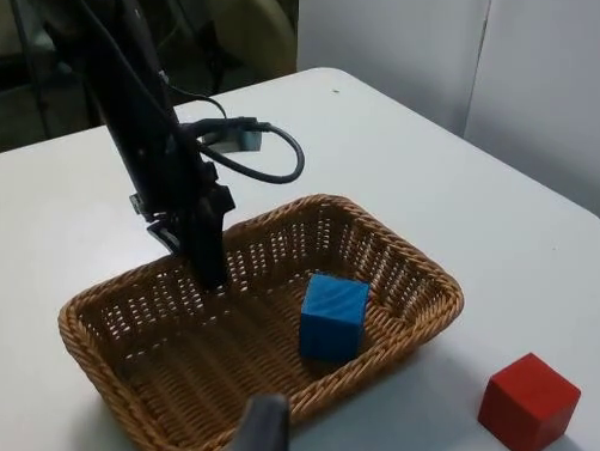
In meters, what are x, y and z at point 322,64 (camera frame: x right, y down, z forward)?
(0.038, -0.281, 1.286)

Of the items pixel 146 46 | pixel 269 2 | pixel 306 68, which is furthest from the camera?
pixel 269 2

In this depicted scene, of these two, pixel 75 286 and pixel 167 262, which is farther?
pixel 75 286

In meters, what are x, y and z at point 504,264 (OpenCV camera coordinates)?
(0.210, 0.041, 0.753)

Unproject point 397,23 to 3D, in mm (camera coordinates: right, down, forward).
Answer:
(141, -294, 1081)

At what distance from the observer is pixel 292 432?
1.841ft

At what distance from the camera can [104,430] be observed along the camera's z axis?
55.4cm

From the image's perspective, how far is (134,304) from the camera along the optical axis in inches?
23.88

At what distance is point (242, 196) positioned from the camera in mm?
831

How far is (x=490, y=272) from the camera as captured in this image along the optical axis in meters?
0.74

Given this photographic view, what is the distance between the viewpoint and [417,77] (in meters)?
1.08

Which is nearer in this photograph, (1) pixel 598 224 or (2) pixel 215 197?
(2) pixel 215 197

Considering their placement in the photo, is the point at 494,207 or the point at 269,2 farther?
the point at 269,2

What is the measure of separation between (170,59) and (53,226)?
6.535 feet

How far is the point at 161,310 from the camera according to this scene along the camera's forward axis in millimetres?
626

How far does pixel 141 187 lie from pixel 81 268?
17.7 centimetres

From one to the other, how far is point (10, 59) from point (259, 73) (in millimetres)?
999

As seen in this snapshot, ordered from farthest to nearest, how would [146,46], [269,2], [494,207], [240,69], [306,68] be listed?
[240,69] → [269,2] → [306,68] → [494,207] → [146,46]

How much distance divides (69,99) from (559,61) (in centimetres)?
200.0

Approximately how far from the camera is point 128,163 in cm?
56.7

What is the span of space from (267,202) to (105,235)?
0.18 meters

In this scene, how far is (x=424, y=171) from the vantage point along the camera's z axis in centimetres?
89.9

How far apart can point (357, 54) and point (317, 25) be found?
0.12 meters
